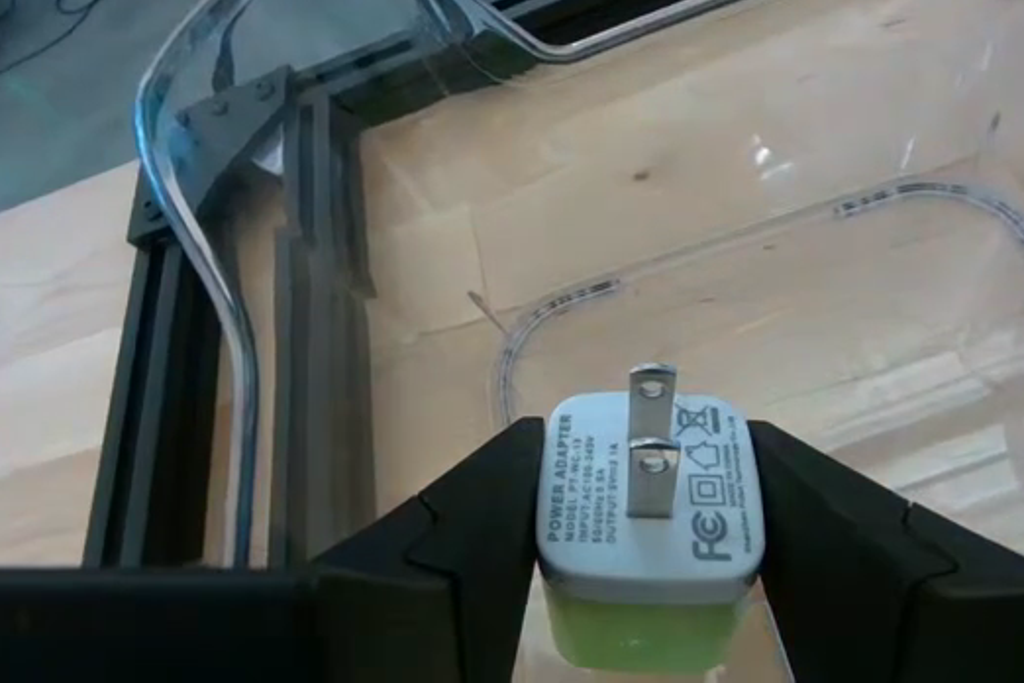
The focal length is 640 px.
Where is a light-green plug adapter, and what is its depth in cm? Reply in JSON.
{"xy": [646, 507], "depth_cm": 8.6}
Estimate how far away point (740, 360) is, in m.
0.164
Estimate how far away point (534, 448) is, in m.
0.093
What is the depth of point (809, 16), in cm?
20.9
